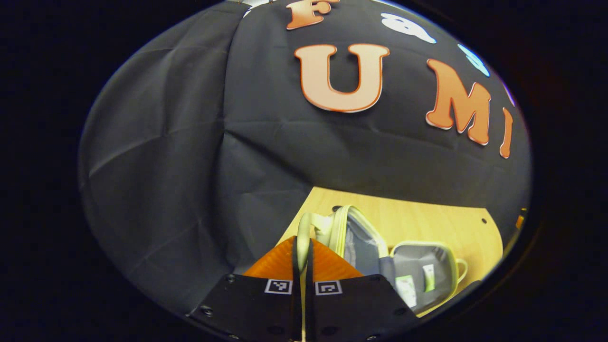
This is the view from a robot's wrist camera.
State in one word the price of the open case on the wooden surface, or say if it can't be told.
Unknown
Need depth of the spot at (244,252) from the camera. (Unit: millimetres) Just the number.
708
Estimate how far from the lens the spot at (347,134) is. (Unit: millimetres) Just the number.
490
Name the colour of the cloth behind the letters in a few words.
Black or very dark grey
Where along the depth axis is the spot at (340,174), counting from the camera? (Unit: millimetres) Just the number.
600
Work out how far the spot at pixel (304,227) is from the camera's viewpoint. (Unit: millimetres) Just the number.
143
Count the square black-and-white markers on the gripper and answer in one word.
Two
